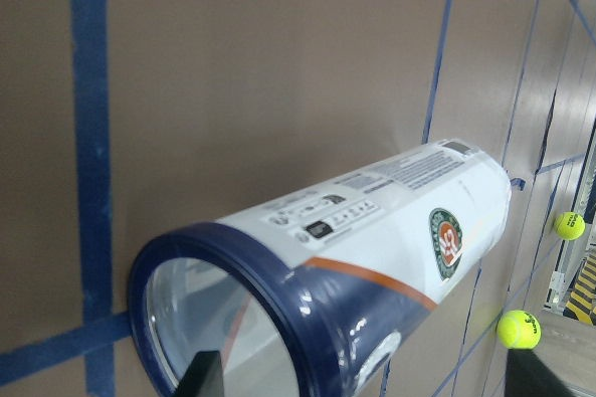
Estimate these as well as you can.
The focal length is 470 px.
The straight-line distance between the gripper tips and the tennis ball bucket near [307, 285] is 4.7cm.
